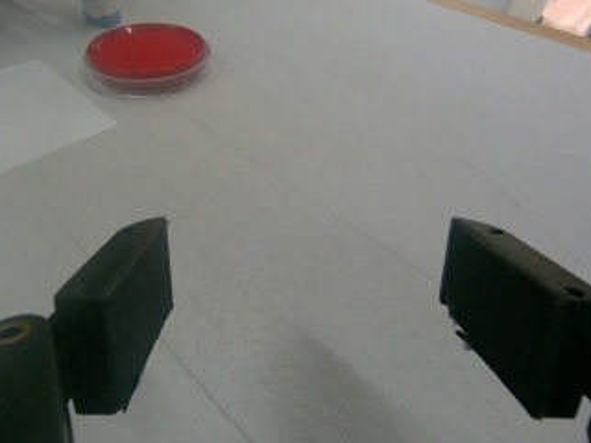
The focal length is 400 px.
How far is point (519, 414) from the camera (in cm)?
12.5
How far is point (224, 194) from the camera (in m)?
0.189
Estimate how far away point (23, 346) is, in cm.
6.1
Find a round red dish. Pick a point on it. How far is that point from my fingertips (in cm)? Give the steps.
Where the fingertips would meet: at (302, 251), depth ≈ 11.2 cm
Round red dish: at (144, 58), depth ≈ 25.1 cm
Forward = object depth − fingertip depth = 25.1 − 11.2 = 13.9 cm
Right of the fingertips ≈ -8.8 cm
Down from the fingertips ≈ -11.1 cm
Straight-line distance = √(forward² + right² + down²) = √(13.9² + (-8.8)² + (-11.1)²) = 19.8 cm
